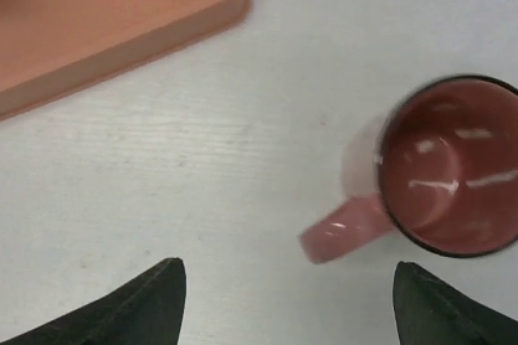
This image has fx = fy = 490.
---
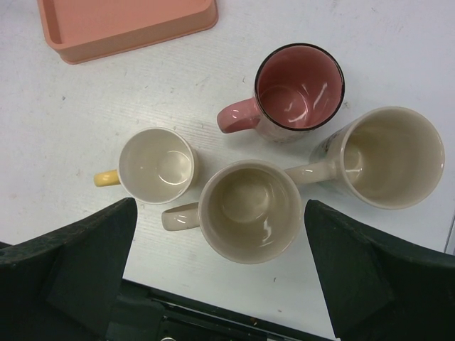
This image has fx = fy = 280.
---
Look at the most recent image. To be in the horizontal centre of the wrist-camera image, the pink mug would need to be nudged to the left.
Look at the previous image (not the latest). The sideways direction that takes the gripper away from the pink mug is left.
